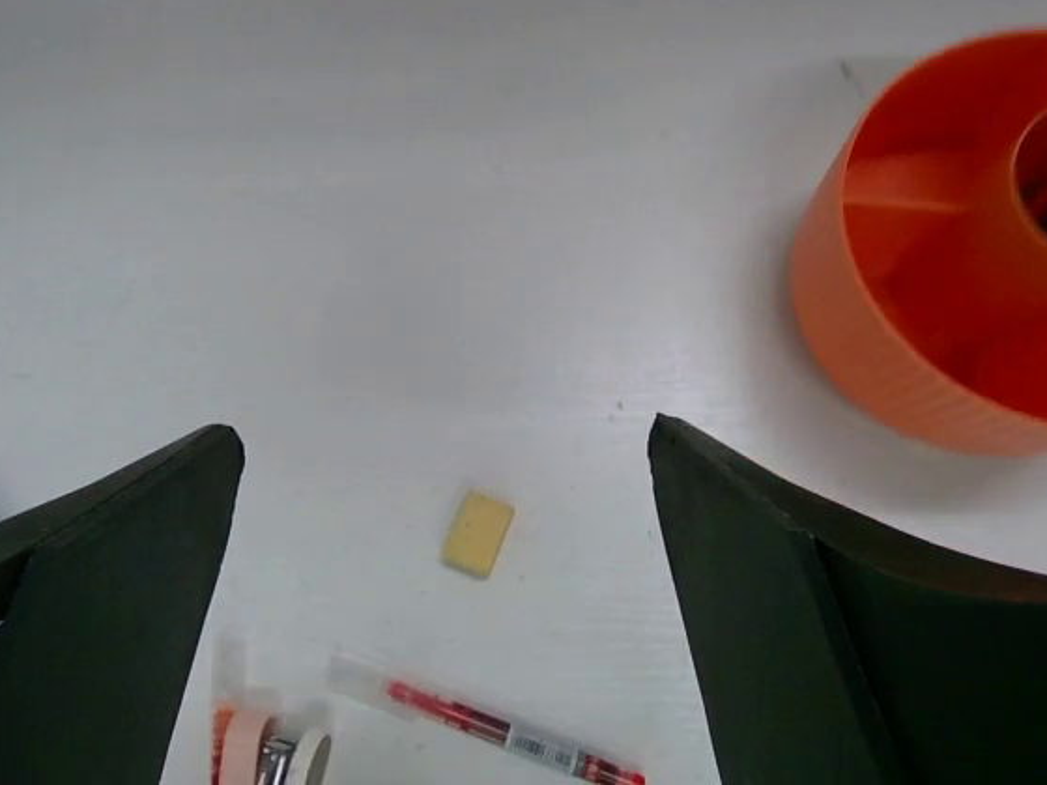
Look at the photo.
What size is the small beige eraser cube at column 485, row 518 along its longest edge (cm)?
My estimate is 3.4cm.
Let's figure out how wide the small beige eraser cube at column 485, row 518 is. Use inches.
I'd estimate 0.9in.
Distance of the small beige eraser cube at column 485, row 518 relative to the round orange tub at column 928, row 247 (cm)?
It's about 20.6cm.
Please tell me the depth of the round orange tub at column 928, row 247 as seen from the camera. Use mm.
Approximately 271mm.
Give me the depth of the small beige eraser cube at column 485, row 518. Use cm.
Around 32.8cm.
